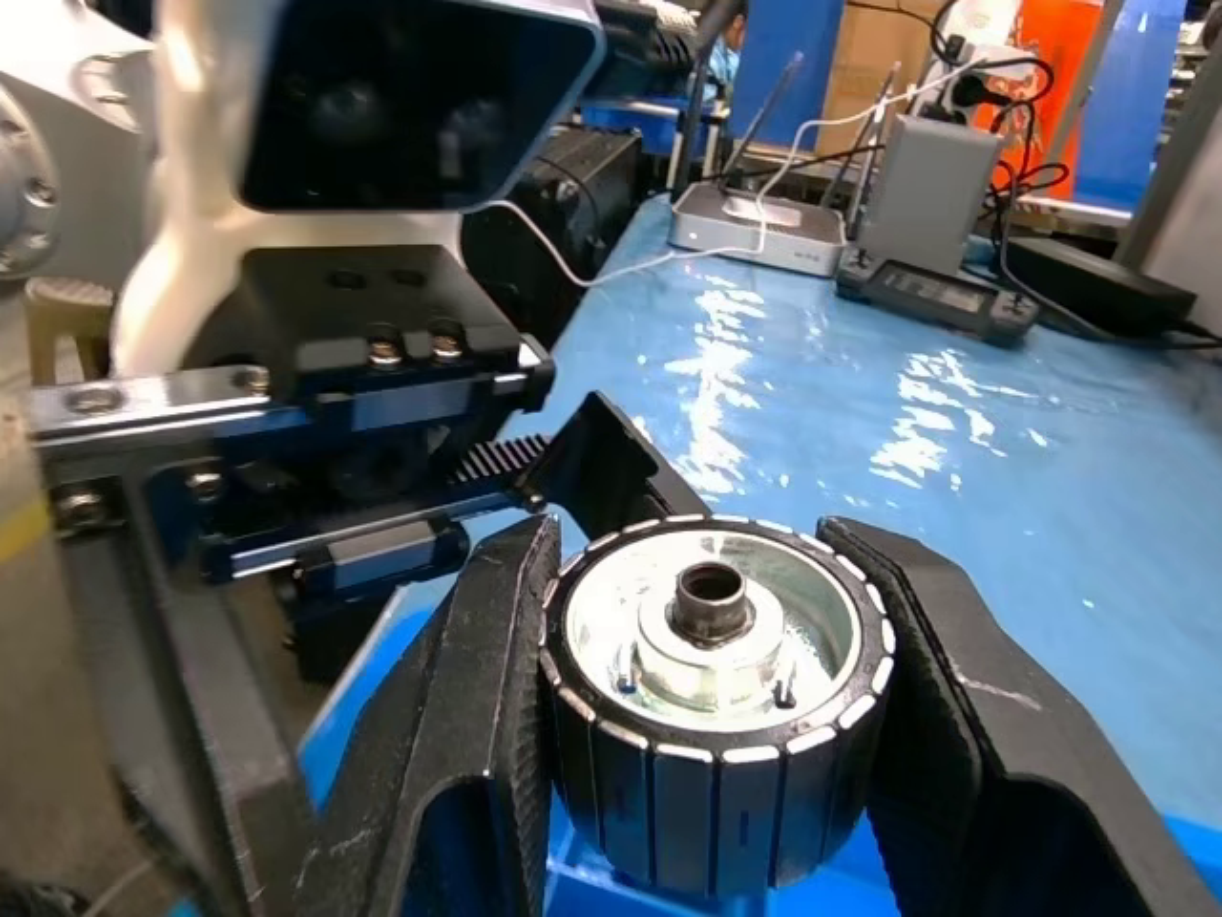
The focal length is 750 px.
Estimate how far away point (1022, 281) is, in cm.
86.0
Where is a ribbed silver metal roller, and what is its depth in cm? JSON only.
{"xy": [718, 658], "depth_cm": 7.0}
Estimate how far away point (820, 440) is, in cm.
49.0
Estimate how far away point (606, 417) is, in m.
0.142
